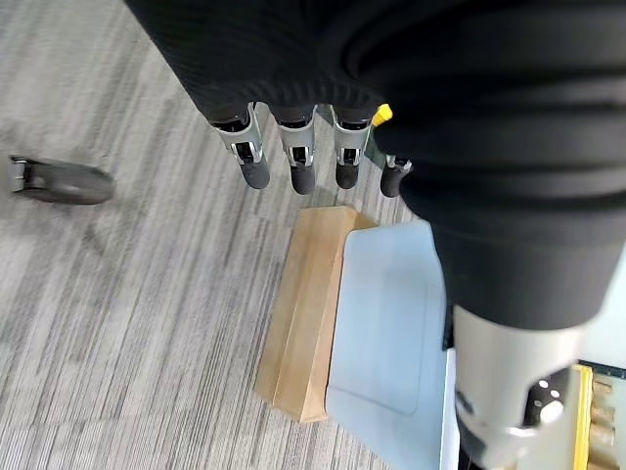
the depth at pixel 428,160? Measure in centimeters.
I'd say 5.7 centimeters.
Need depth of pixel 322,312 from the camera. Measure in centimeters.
53.6 centimeters or so.
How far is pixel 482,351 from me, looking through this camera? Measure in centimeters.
6.4 centimeters.
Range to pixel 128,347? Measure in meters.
It's roughly 0.470 meters from the lens.
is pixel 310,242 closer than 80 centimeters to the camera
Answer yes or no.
Yes
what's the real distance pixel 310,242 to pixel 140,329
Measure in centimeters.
My estimate is 32.7 centimeters.
